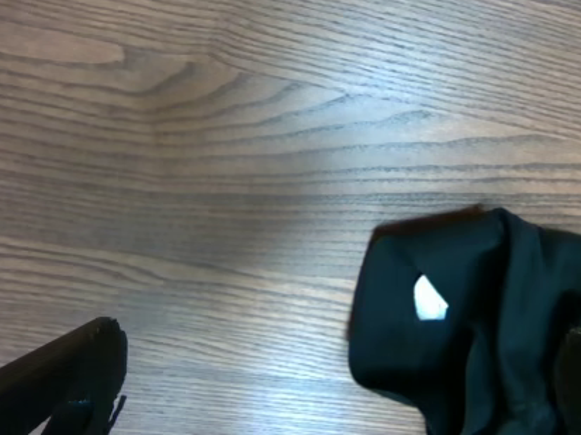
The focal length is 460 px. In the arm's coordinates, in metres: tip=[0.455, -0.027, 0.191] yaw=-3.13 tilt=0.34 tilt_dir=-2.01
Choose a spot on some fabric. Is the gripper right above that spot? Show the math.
Fabric: pixel (529, 280)
Where the gripper would land: (296, 190)
Offset right in the picture ≈ 0.159 m
Offset up in the picture ≈ -0.065 m
Picture right, in the arm's axes = (cos(yaw), sin(yaw)) = (cos(-3.13), sin(-3.13)) = (-1.000, -0.012)
Picture up, in the arm's axes = (-sin(yaw), cos(yaw)) = (0.012, -1.000)
Move = offset right × picture right + offset up × picture up = 0.159 × (-1.000, -0.012) + (-0.065) × (0.012, -1.000) = (-0.160, 0.063) m
Goal = tip + move = (0.455, -0.027) + (-0.160, 0.063) = (0.295, 0.036) m
Length of the move = √((-0.160)² + 0.063²) = 0.172 m
Lined up (within 0.02 m)? 0.172 ≥ 0.02, so no
